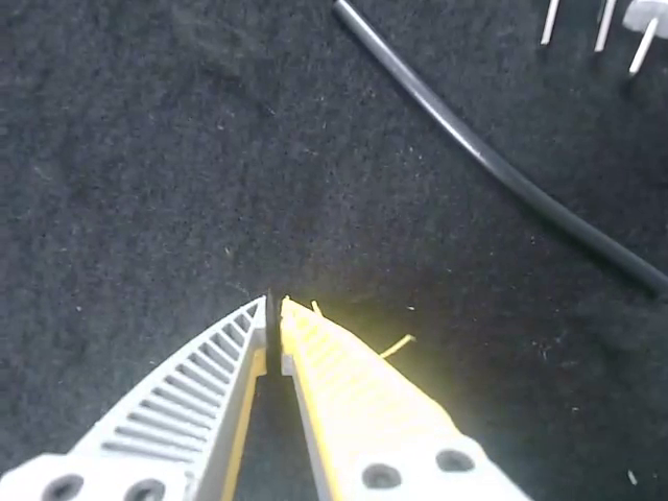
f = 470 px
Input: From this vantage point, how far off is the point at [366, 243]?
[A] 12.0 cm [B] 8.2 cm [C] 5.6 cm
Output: A
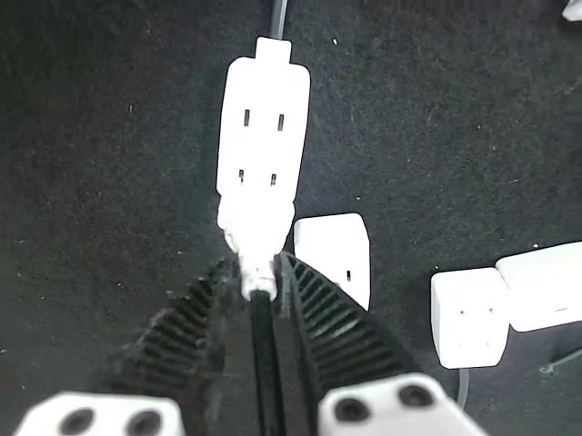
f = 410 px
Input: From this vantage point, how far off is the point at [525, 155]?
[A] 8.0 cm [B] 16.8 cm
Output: B
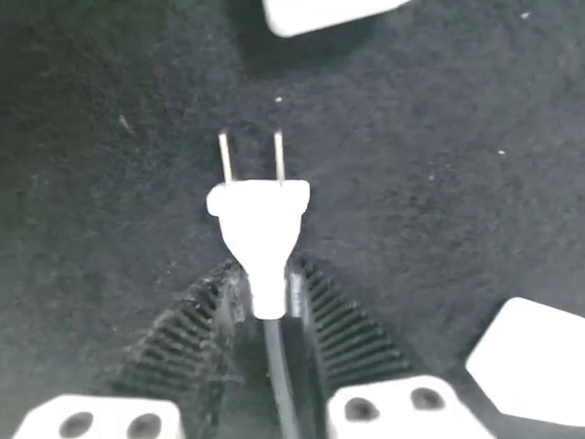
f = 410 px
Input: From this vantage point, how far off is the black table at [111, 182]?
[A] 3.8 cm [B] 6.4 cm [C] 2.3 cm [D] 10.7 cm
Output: D
